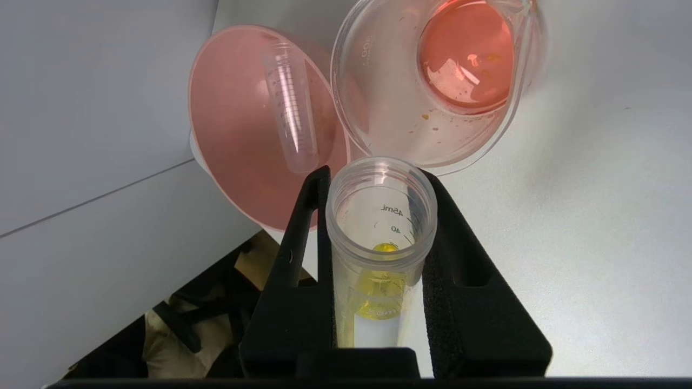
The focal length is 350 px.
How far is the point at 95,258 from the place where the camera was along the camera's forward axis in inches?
16.31

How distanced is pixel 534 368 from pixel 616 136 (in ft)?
0.641

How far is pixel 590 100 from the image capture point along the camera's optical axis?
0.200 metres

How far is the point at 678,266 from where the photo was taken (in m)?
0.209

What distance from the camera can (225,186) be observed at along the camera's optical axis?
11.64 inches

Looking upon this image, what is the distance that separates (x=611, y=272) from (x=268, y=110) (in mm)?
288

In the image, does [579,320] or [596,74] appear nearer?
[596,74]

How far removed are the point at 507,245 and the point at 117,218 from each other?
0.409 meters

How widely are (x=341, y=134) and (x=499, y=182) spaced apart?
0.128m

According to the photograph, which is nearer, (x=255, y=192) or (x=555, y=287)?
(x=555, y=287)

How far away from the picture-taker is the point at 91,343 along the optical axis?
54.1 centimetres

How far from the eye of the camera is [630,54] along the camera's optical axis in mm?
183

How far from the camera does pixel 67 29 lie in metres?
0.230

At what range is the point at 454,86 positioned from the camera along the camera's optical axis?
0.768 feet

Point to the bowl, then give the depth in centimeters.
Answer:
[238,162], 30.7 centimeters

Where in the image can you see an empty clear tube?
(292,114)

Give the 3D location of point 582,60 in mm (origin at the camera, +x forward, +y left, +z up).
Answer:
(195, -135, 74)

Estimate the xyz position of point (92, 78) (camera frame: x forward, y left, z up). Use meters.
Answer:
(0.267, 0.194, 0.088)

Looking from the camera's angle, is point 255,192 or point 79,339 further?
point 79,339
